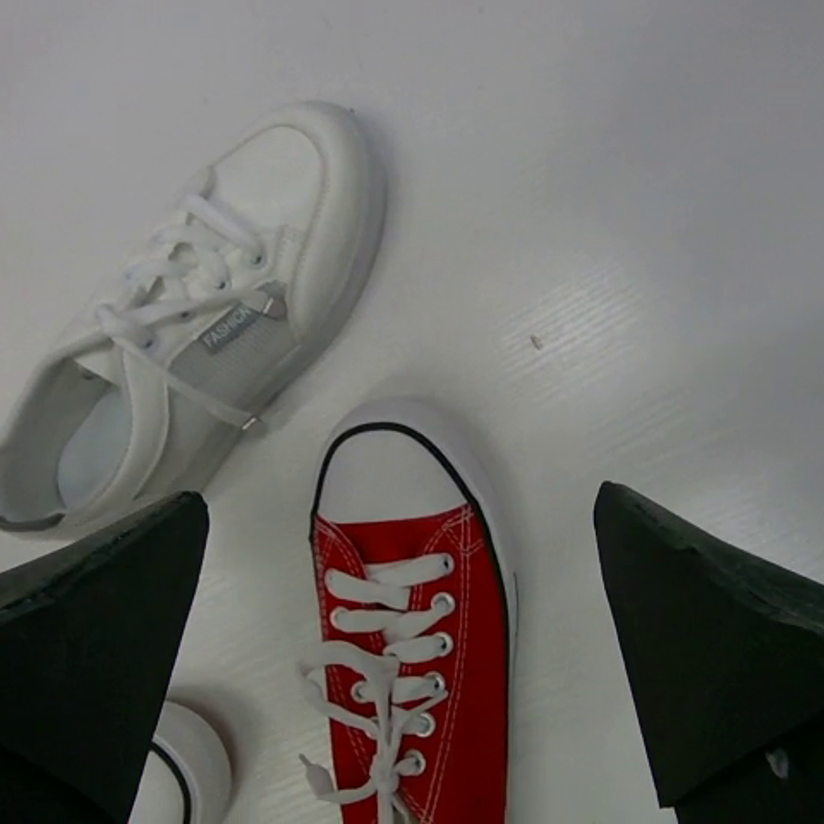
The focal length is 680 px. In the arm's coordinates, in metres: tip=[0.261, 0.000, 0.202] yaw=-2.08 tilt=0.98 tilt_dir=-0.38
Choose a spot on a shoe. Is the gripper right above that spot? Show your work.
Shoe: pixel (241, 290)
Going straight down, the gripper lands at: (480, 491)
Offset right in the picture ≈ -0.097 m
Offset up in the picture ≈ 0.087 m
Picture right, in the arm's axes = (cos(yaw), sin(yaw)) = (cos(-2.08), sin(-2.08)) = (-0.487, -0.873)
Picture up, in the arm's axes = (-sin(yaw), cos(yaw)) = (0.873, -0.487)
Move = offset right × picture right + offset up × picture up = -0.097 × (-0.487, -0.873) + 0.087 × (0.873, -0.487) = (0.123, 0.042) m
Target = tip + move = (0.261, 0.000) + (0.123, 0.042) = (0.384, 0.042) m
Length of the move = √(0.123² + 0.042²) = 0.130 m
Lined up (within 0.02 m)? 0.130 ≥ 0.02, so no
